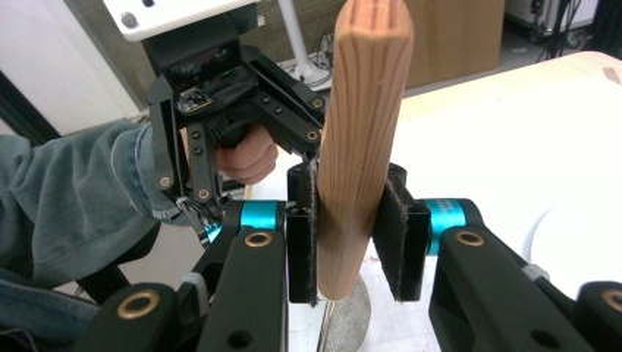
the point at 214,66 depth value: 7.3 inches
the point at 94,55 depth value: 94.5 inches
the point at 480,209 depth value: 12.6 inches
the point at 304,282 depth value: 3.2 inches
